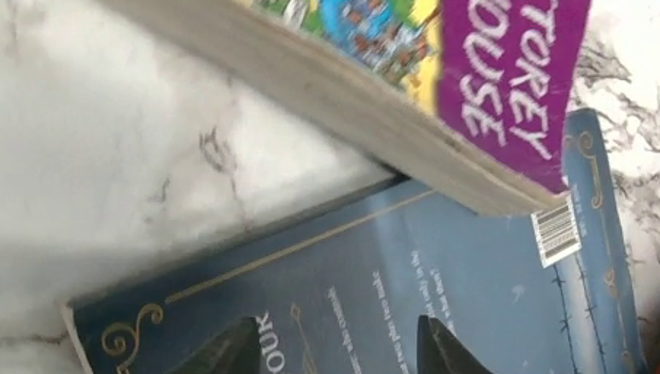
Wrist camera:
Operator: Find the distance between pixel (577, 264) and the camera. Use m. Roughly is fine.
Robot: 0.25
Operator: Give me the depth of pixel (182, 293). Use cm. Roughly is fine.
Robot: 17
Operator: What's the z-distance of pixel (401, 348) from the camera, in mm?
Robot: 206
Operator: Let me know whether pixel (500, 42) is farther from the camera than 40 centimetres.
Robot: no
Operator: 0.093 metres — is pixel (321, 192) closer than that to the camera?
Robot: no
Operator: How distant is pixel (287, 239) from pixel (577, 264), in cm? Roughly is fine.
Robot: 13
